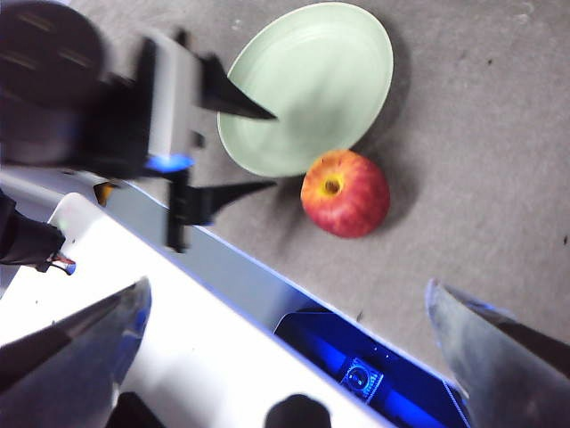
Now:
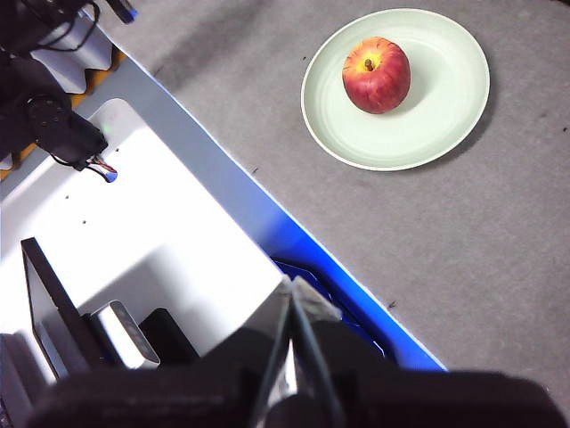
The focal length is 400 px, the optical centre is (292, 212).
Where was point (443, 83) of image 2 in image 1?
[353, 71]
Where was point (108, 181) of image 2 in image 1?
[69, 274]
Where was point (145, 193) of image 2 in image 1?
[102, 274]
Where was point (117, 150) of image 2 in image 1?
[73, 242]
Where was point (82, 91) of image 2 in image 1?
hidden
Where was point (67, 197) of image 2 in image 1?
[37, 301]
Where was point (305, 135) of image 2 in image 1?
[237, 168]
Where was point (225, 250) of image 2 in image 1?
[181, 309]
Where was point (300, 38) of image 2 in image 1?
hidden
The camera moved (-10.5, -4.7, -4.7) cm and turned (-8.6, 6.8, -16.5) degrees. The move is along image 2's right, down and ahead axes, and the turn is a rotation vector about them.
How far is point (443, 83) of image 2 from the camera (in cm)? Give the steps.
Match in image 1: (353, 71)
Lens distortion: small
Corrected for the turn = (353, 71) rotated by (8.6, -6.8, 16.5) degrees = (356, 21)
Shift in x = 356 - 443 = -87 px
Pixels from centre = 356 - 292 = 64 px
Depth = (focal length · move right - pixels from centre · move ahead) / shift = (400 · (-10.5) - 64 · (-4.7)) / (-87) = (-4200 - (-300.8)) / (-87) = -3899.2 / (-87) = 44.8 cm
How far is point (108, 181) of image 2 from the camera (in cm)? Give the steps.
Match in image 1: (69, 274)
Lens distortion: small
Corrected for the turn = (69, 274) rotated by (8.6, -6.8, 16.5) degrees = (2, 139)
Shift in x = 2 - 108 = -106 px
Pixels from centre = 2 - 292 = -290 px
Depth = (focal length · move right - pixels from centre · move ahead) / shift = (400 · (-10.5) - (-290) · (-4.7)) / (-106) = (-4200 - 1363) / (-106) = -5563 / (-106) = 52.5 cm
